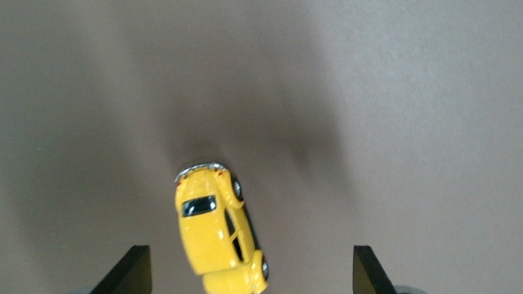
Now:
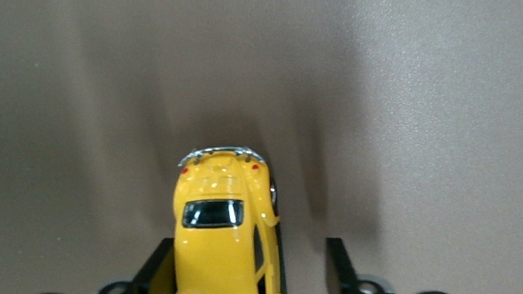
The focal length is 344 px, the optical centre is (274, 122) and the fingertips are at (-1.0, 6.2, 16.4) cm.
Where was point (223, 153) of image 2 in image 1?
[200, 169]
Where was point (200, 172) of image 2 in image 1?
[188, 182]
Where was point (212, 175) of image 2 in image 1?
[196, 183]
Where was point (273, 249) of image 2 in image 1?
[241, 220]
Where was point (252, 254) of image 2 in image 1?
[226, 226]
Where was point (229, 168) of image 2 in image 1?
[205, 177]
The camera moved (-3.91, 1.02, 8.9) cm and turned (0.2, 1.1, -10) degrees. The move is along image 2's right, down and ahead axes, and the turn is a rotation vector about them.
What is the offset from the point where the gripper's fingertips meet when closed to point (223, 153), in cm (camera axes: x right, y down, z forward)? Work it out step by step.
Same point in image 1: (200, 169)
Lens distortion: small
Corrected for the turn = (200, 169) rotated by (-0.2, -1.1, 10) degrees = (186, 156)
Shift in x = 186 - 223 = -37 px
Pixels from centre = 186 - 274 = -88 px
Depth = (focal length * move right - pixels from centre * move ahead) / shift = (344 * (-3.91) - (-88) * 8.9) / (-37) = (-1345.04 - (-783.2)) / (-37) = -561.84 / (-37) = 15.2 cm
Right of the camera = (x - centre x) * depth / focal length = (223 - 274) * 15.2 / 344 = -2.3 cm
Down from the camera = (y - centre y) * depth / focal length = (153 - 122) * 15.2 / 344 = 1.4 cm
From the fingertips = (right, down, depth) - fingertips = (-2.3, 1.4, 15.2) - (-1.0, 6.2, 16.4) = (-1.3, -4.8, -1.2) cm
Is that point where the fingertips would close? no
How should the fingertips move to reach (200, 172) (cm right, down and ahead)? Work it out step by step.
Same point in image 1: (188, 182)
Lens distortion: small
Corrected for the turn = (188, 182) rotated by (-0.2, -1.1, 10) degrees = (172, 167)
Shift in x = 172 - 200 = -28 px
Pixels from centre = 172 - 274 = -102 px
Depth = (focal length * move right - pixels from centre * move ahead) / shift = (344 * (-3.91) - (-102) * 8.9) / (-28) = (-1345.04 - (-907.8)) / (-28) = -437.24 / (-28) = 15.6 cm
Right of the camera = (x - centre x) * depth / focal length = (200 - 274) * 15.6 / 344 = -3.4 cm
Down from the camera = (y - centre y) * depth / focal length = (172 - 122) * 15.6 / 344 = 2.3 cm
From the fingertips = (right, down, depth) - fingertips = (-3.4, 2.3, 15.6) - (-1.0, 6.2, 16.4) = (-2.4, -3.9, -0.8) cm
Is that point where the fingertips would close? no
